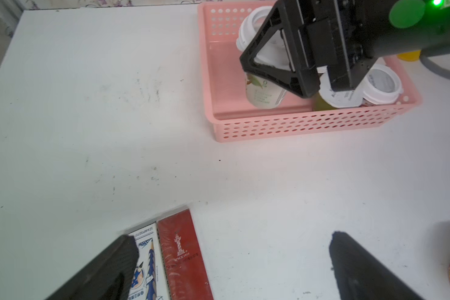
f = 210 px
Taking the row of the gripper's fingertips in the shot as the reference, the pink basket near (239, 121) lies above it.
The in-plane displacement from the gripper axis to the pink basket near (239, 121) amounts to 0.6 cm right and 3.3 cm down.
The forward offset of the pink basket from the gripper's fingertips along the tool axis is 19.3 cm.
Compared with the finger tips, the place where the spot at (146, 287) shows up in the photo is lower.
